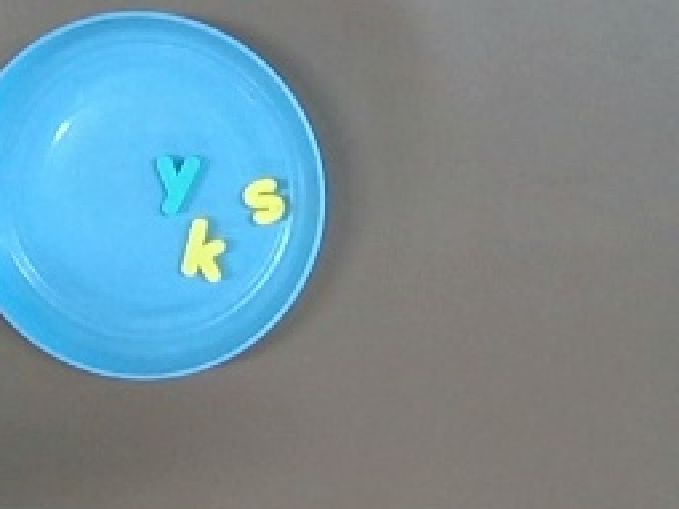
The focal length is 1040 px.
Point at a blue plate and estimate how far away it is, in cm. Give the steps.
Position in the image: (59, 182)
Edge pixels: (141, 11), (141, 379)
Size in pixels = 379 - 11 = 368 px
Physical size ≈ 19.8 cm
Depth = focal length * physical size / size in pixels = 1040 * 19.8 / 368 = 56.0 cm
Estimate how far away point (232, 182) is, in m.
0.567
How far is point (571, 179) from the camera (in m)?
0.572
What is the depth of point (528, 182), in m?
0.572
